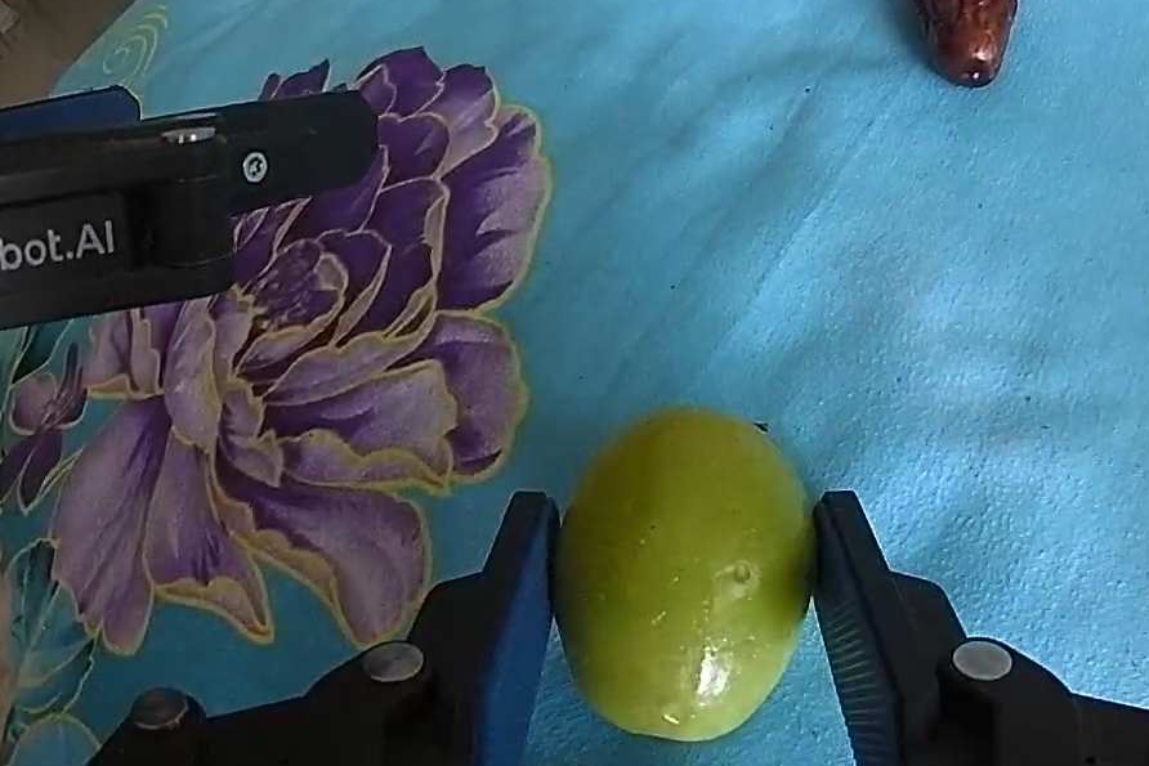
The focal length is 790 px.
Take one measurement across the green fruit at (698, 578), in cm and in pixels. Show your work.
Real size ≈ 3.6 cm
Edges: (558, 543), (806, 605)
Apparent size = √((806 − 558)² + (605 − 543)²) = 256 px
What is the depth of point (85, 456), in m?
0.18
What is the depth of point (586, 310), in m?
0.17
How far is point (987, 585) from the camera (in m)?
0.12
